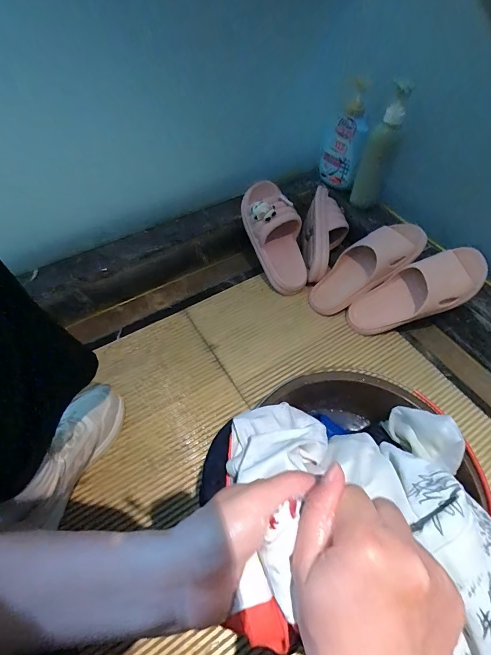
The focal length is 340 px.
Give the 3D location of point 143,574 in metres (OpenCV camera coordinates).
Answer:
(-0.058, 0.141, 0.191)

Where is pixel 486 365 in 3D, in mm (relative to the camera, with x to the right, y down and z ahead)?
(444, 71, 619)

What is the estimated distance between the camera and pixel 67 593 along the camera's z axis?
0.20 m

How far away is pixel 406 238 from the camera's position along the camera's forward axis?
65.7 cm

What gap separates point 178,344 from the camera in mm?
658

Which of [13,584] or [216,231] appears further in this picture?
[216,231]

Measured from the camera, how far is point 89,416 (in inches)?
20.27

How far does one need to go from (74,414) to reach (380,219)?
0.75 meters

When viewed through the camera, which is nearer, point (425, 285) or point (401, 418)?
point (401, 418)

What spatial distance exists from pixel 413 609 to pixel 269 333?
536 millimetres

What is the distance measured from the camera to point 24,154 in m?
0.40

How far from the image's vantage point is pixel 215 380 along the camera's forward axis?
621 millimetres

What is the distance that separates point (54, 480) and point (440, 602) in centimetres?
44.6

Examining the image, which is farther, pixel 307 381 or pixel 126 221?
pixel 126 221

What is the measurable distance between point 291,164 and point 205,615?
78.4 centimetres

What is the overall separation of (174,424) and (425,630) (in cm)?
46.2

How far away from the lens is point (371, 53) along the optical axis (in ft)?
2.08

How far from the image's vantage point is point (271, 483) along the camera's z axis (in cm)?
21.4

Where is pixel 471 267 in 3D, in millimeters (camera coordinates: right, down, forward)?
(420, -112, 622)

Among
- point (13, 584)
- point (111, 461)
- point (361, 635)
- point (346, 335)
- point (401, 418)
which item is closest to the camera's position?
point (361, 635)

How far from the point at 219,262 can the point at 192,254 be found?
0.209 feet

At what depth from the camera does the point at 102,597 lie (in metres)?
0.19

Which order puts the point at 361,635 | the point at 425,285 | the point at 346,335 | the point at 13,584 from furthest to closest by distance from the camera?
the point at 346,335 > the point at 425,285 > the point at 13,584 > the point at 361,635
